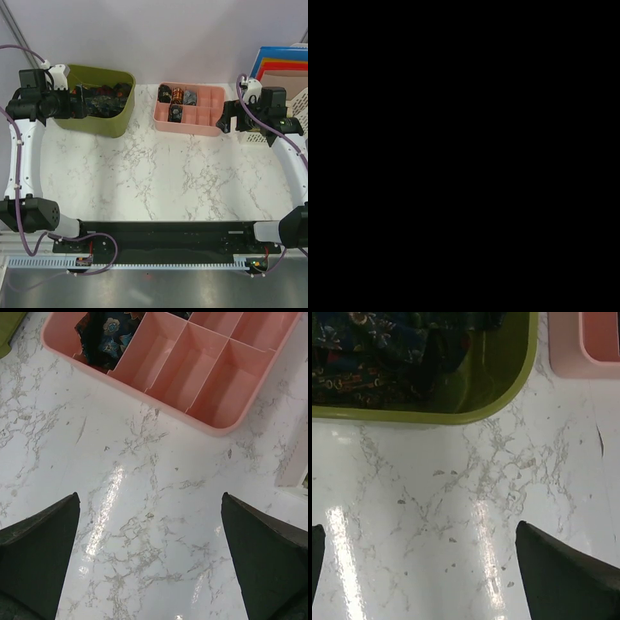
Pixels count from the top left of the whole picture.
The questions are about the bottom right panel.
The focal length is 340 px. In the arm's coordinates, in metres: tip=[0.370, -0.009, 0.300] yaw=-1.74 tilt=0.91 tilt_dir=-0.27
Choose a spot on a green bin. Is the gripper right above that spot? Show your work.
Green bin: pixel (400, 415)
Where the gripper would land: (392, 508)
Gap right in the picture ≈ 0.000 m
Gap up in the picture ≈ 0.080 m
Picture right, in the arm's axes = (cos(yaw), sin(yaw)) = (cos(-1.74), sin(-1.74)) = (-0.168, -0.986)
Picture up, in the arm's axes = (-sin(yaw), cos(yaw)) = (0.986, -0.168)
Move = gap right * picture right + gap up * picture up = 0.000 * (-0.168, -0.986) + 0.080 * (0.986, -0.168) = (0.079, -0.013) m
New position = tip + move = (0.370, -0.009) + (0.079, -0.013) = (0.449, -0.022) m
Length of the move = sqrt(0.079^2 + (-0.013)^2) = 0.080 m
Lined up (within 0.02 m)? 0.080 >= 0.02, so no
